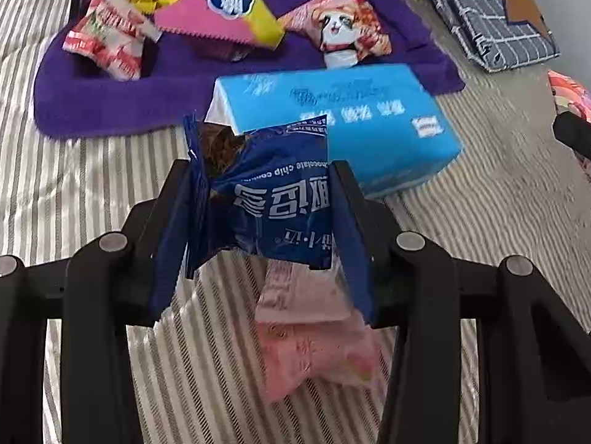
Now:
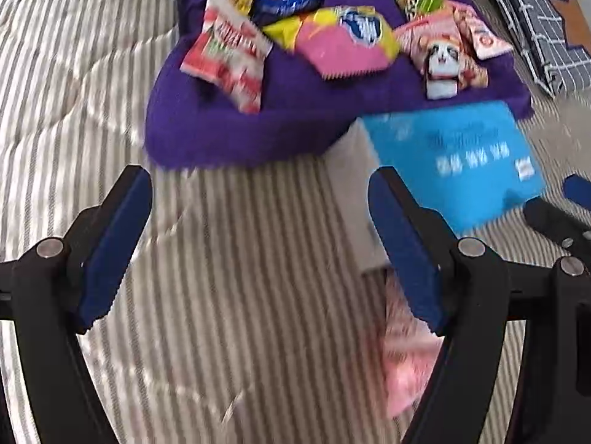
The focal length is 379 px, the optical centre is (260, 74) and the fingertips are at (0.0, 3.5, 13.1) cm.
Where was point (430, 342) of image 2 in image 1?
[316, 318]
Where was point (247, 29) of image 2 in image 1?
[134, 16]
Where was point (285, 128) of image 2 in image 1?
[156, 94]
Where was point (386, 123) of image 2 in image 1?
[246, 81]
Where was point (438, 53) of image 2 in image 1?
[330, 23]
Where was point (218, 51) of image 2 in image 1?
[95, 30]
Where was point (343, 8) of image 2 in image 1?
out of view
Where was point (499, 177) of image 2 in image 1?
[388, 134]
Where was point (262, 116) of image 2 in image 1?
[133, 83]
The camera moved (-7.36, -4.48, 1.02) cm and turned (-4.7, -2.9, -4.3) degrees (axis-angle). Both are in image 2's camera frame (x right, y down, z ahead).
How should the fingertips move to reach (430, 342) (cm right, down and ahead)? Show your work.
In image 1: (316, 318)
Lens distortion: too large to triangulate
Estimated depth ≈ 16.6 cm
Right of the camera ≈ 10.1 cm
Down from the camera ≈ 16.0 cm
Offset = (right, down, depth) - fingertips = (10.1, 16.0, 16.6) - (0.0, 3.5, 13.1) = (10.1, 12.5, 3.5) cm
Is that point where the fingertips would close? no
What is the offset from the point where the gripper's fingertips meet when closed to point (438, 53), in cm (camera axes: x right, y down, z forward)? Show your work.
In image 1: (330, 23)
Lens distortion: too large to triangulate
Estimated depth ≈ 28.7 cm
Right of the camera ≈ 14.6 cm
Down from the camera ≈ -1.7 cm
Offset = (right, down, depth) - fingertips = (14.6, -1.7, 28.7) - (0.0, 3.5, 13.1) = (14.6, -5.2, 15.6) cm
Is that point where the fingertips would close? no
